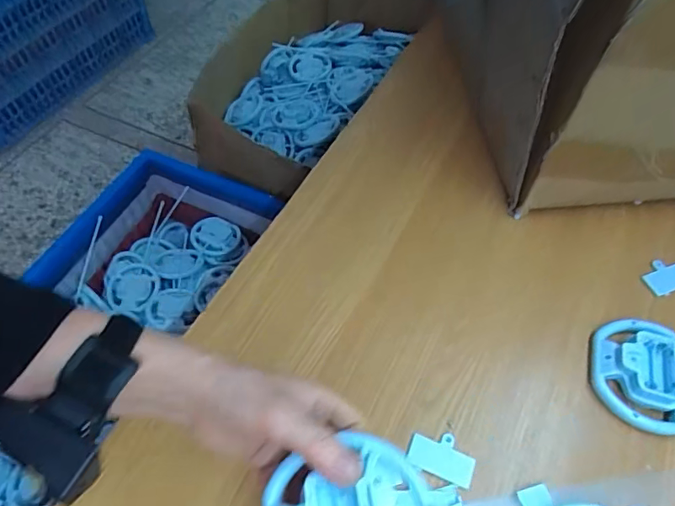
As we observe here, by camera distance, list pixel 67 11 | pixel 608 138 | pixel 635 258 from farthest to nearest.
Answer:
pixel 67 11, pixel 635 258, pixel 608 138

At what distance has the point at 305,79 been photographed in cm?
127.4

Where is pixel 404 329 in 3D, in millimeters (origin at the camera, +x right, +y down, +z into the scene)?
(64, 74, 489)

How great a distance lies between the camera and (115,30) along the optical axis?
6.184 ft

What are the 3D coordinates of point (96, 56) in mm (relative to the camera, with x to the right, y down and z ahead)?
(-886, -720, 1802)

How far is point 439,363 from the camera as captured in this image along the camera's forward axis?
469mm

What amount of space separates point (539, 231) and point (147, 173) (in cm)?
81.9

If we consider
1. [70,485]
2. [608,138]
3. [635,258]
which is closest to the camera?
[70,485]

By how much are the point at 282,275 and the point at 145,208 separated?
0.71m

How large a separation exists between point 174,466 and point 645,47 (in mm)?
488

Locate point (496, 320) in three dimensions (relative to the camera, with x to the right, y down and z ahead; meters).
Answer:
(0.157, 0.067, 0.510)

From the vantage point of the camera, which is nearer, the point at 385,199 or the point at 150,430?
the point at 150,430

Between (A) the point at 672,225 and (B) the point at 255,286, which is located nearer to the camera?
(B) the point at 255,286

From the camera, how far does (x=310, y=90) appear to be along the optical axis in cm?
125.0

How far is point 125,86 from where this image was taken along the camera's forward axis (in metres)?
1.86

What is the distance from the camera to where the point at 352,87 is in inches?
47.91

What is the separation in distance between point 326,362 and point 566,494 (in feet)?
0.72

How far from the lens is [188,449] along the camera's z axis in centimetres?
40.6

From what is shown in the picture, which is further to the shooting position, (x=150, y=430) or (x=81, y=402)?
(x=150, y=430)

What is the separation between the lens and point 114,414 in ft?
1.01

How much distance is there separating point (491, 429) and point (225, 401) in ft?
0.82

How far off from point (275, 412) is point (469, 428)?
218 mm

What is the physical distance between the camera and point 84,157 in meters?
1.62
